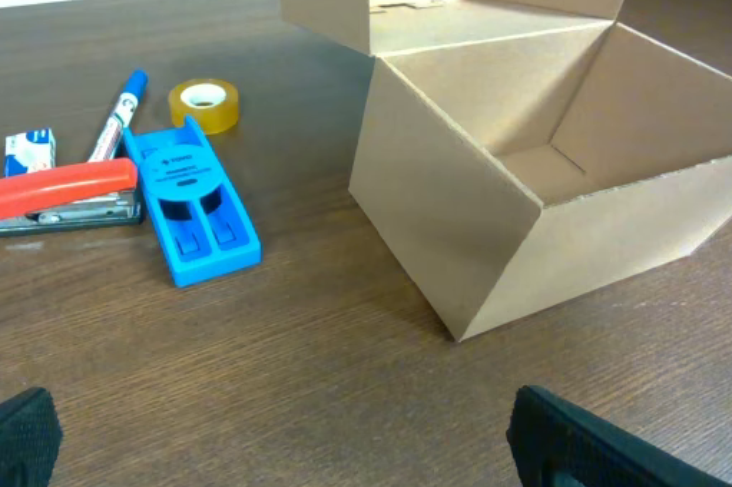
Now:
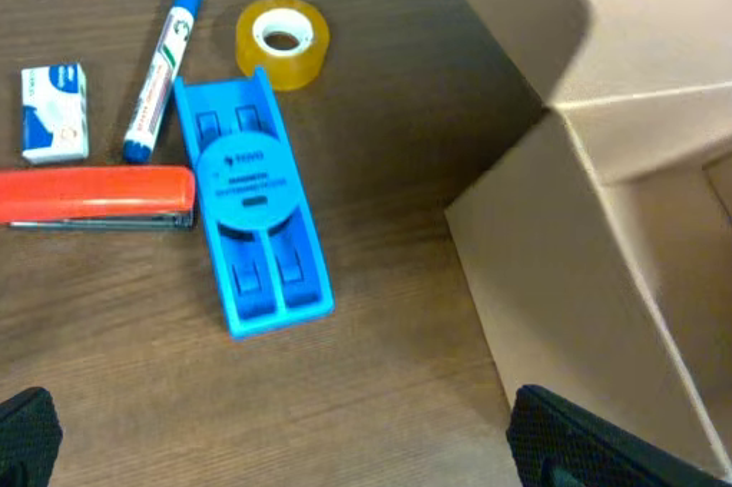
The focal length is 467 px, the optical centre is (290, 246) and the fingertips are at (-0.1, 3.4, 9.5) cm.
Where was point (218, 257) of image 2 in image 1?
[160, 219]
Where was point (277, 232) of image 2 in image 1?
[210, 211]
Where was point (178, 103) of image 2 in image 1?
[126, 143]
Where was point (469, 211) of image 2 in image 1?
[359, 168]
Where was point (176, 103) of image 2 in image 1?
[125, 143]
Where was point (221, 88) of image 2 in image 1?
[160, 134]
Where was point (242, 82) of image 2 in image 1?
[177, 130]
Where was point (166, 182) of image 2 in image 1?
[114, 169]
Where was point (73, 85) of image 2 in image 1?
[45, 139]
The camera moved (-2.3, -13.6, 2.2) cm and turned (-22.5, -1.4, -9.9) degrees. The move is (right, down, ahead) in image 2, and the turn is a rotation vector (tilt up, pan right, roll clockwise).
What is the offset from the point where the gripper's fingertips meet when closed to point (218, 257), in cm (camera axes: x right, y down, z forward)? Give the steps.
Same point in image 1: (160, 219)
Lens distortion: small
With the camera's turn undone = (160, 219) rotated by (22.5, 1.4, 9.9) degrees = (182, -3)
Shift in y = -3 - 257 = -260 px
Pixels from centre = -3 - 246 = -249 px
Depth = (focal length * move down - pixels from centre * move ahead) / shift = (467 * (-13.6) - (-249) * 2.2) / (-260) = (-6351.2 - (-547.8)) / (-260) = -5803.4 / (-260) = 22.3 cm
Right of the camera = (x - centre x) * depth / focal length = (218 - 290) * 22.3 / 467 = -3.4 cm
Down from the camera = (y - centre y) * depth / focal length = (257 - 246) * 22.3 / 467 = 0.5 cm
Offset = (right, down, depth) - fingertips = (-3.4, 0.5, 22.3) - (-0.1, 3.4, 9.5) = (-3.3, -2.9, 12.8) cm
Between the fingers? no
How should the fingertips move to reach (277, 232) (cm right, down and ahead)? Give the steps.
Same point in image 1: (210, 211)
Lens distortion: small
With the camera's turn undone = (210, 211) rotated by (22.5, 1.4, 9.9) degrees = (238, -3)
Shift in y = -3 - 232 = -235 px
Pixels from centre = -3 - 246 = -249 px
Depth = (focal length * move down - pixels from centre * move ahead) / shift = (467 * (-13.6) - (-249) * 2.2) / (-235) = (-6351.2 - (-547.8)) / (-235) = -5803.4 / (-235) = 24.7 cm
Right of the camera = (x - centre x) * depth / focal length = (277 - 290) * 24.7 / 467 = -0.7 cm
Down from the camera = (y - centre y) * depth / focal length = (232 - 246) * 24.7 / 467 = -0.7 cm
Offset = (right, down, depth) - fingertips = (-0.7, -0.7, 24.7) - (-0.1, 3.4, 9.5) = (-0.6, -4.1, 15.2) cm
Between the fingers? no
